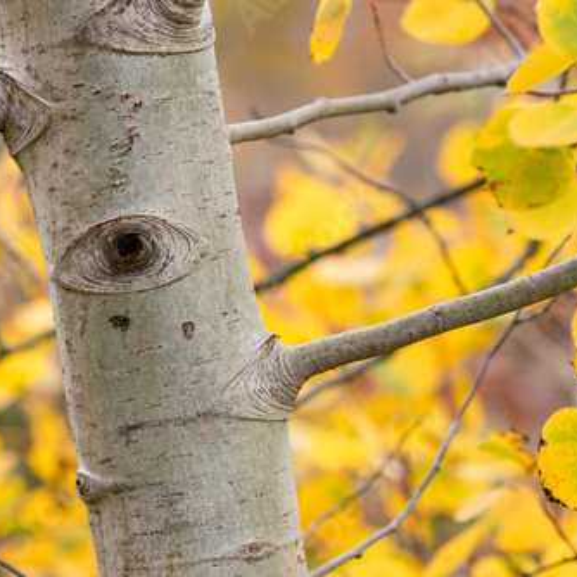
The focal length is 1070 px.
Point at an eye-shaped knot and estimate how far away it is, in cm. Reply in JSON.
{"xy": [130, 256], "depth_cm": 44.4}
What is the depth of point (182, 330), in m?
0.45
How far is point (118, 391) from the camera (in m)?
0.45
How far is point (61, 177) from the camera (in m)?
0.45
